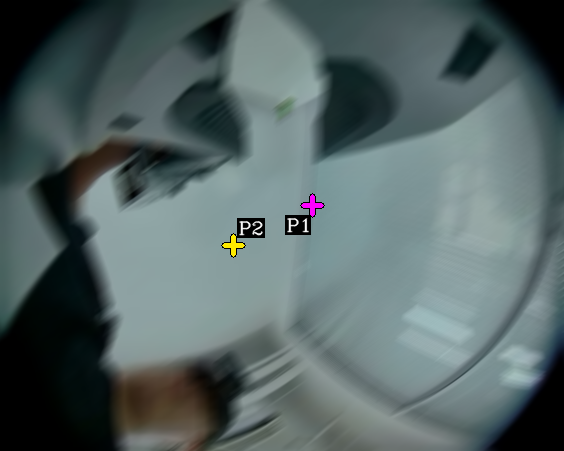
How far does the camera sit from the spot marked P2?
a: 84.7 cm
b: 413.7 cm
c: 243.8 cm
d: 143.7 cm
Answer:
a
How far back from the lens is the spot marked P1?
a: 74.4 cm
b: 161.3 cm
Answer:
a
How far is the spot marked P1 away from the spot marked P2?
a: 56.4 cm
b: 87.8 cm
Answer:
a
